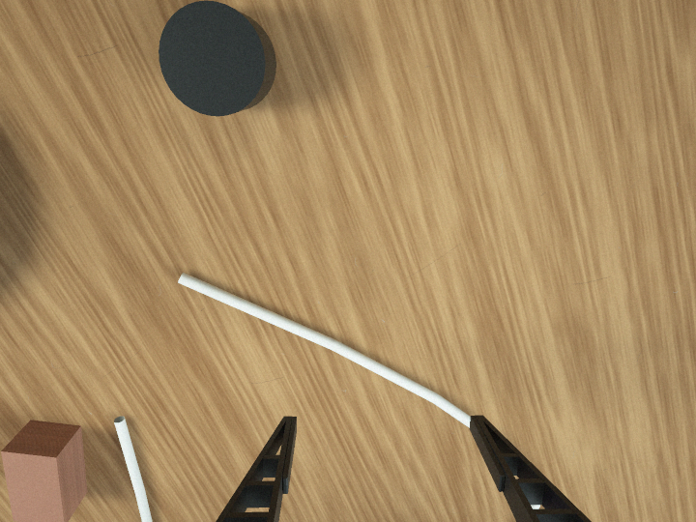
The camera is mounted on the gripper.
Prompt: distance left right from fingers to the block? Reply in plain English.
Response: The off-center distance of the block from the gripper centerline is 15.7 cm left.

Prompt: How far sideways must you move the gripper to be aligned with the cap? Reply in plain English.
Response: Compared with the fingertips, the cap sits off to the side by 5.6 cm left.

Prompt: Forward gap along the gripper's axis between gripper tips and the cap? Reply in plain English.
Response: For the fingertips to be even with the cap, the arm must advance 0.9 cm.

